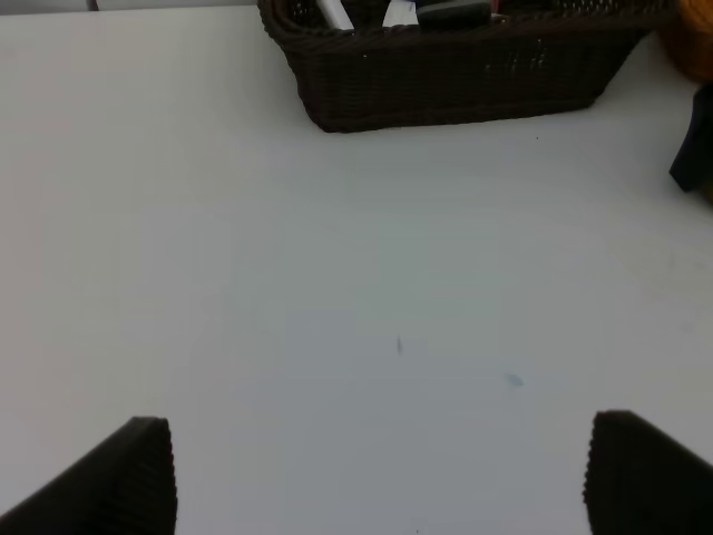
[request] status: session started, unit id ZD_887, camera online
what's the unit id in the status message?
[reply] it's ZD_887
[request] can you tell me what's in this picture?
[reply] a pale tabletop with a dark woven basket holding a few items at the top, part of an orange-brown object at the right edge, and two dark gripper fingers at the bottom.
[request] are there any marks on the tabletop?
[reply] yes, there are a couple of small bluish marks on it.
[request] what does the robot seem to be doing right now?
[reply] it's hard to say for sure, but the gripper is over a mostly empty patch of table and isn't holding anything visible.
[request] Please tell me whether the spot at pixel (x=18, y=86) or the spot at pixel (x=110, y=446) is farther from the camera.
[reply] the spot at pixel (x=18, y=86)
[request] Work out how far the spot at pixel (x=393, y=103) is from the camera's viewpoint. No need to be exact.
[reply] 434 millimeters
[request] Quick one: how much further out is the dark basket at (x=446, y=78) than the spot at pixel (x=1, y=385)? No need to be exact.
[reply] 75 millimeters
